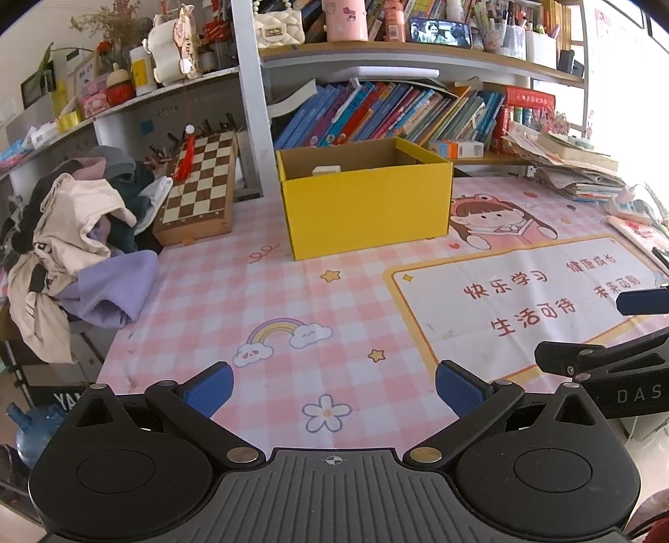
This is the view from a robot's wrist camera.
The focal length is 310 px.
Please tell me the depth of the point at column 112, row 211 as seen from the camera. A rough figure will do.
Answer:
That's 405 mm.
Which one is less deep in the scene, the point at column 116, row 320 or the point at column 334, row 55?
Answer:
The point at column 116, row 320 is closest.
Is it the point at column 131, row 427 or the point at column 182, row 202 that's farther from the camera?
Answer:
The more distant is the point at column 182, row 202.
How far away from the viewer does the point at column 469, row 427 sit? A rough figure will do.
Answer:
Maybe 67 mm.
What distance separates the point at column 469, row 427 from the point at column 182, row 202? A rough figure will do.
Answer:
Somewhere around 584 mm.
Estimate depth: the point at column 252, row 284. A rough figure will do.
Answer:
The camera is 403 mm from the point at column 252, row 284.
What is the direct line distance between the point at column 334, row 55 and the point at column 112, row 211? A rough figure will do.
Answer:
I'd say 593 mm.
